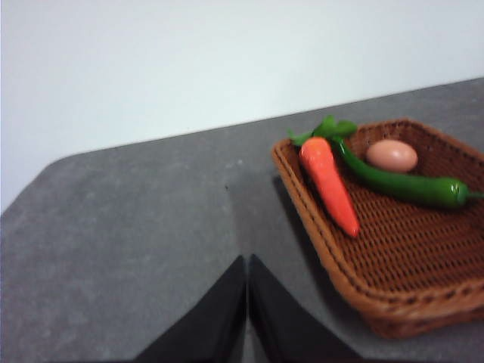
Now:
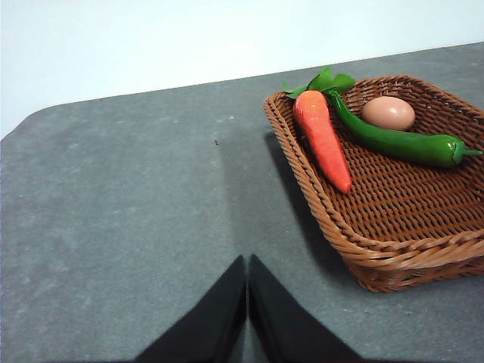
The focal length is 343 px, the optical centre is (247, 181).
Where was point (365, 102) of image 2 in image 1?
[368, 145]
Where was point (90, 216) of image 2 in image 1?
[107, 266]
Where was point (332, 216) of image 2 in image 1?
[341, 267]
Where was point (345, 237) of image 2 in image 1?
[354, 288]
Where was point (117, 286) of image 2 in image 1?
[134, 338]
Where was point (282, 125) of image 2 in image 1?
[289, 174]
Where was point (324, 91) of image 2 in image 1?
[328, 138]
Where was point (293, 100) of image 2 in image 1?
[299, 147]
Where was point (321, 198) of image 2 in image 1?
[330, 248]
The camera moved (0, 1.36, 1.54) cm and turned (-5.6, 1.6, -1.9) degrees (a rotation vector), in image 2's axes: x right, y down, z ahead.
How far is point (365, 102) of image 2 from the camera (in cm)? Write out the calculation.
Match in image 1: (368, 145)
Lens distortion: small
Without the rotation = (368, 145) rotated by (5.6, -1.6, 1.9) degrees = (361, 115)
Disparity in y = 115 - 102 = 13 px
Pixels from centre = 115 - 181 = -66 px
Depth = (focal length * move down - pixels from centre * move ahead) / disparity = (343 * 1.36 - (-66) * 1.54) / 13 = (466.48 - (-101.64)) / 13 = 568.12 / 13 = 43.7 cm
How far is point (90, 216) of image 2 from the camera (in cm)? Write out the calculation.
Match in image 1: (107, 266)
Lens distortion: small
Without the rotation = (107, 266) rotated by (5.6, -1.6, 1.9) degrees = (96, 227)
Disparity in y = 227 - 216 = 11 px
Pixels from centre = 227 - 181 = 46 px
Depth = (focal length * move down - pixels from centre * move ahead) / disparity = (343 * 1.36 - 46 * 1.54) / 11 = (466.48 - 70.84) / 11 = 395.64 / 11 = 36.0 cm
